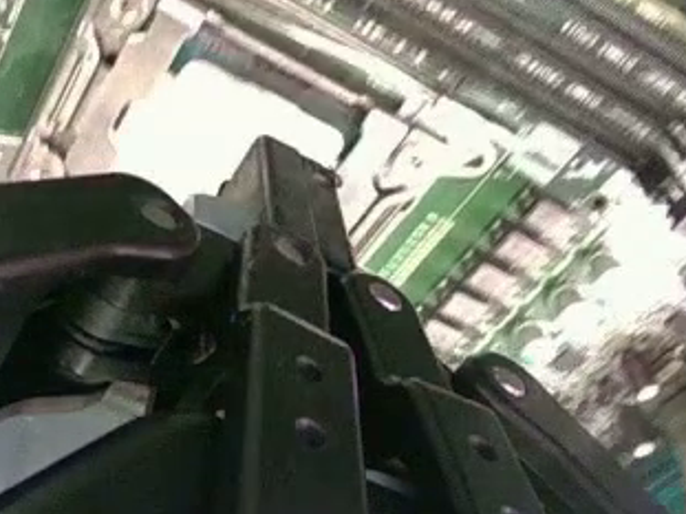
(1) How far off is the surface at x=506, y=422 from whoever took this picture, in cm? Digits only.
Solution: 11.4
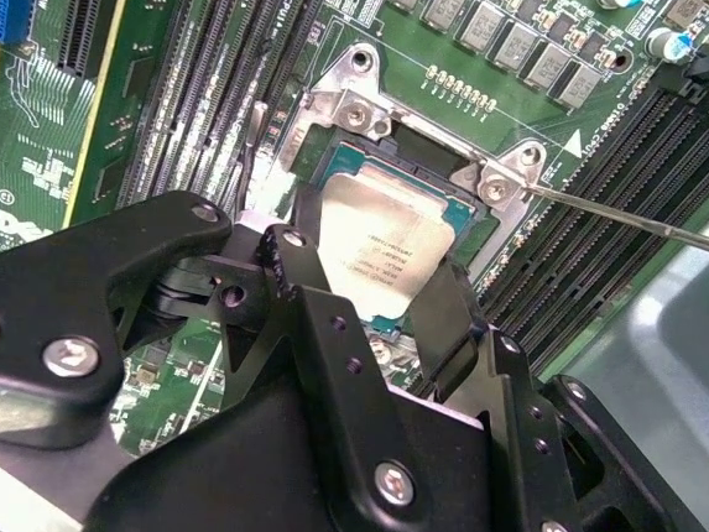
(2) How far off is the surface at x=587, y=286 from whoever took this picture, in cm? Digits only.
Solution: 16.6
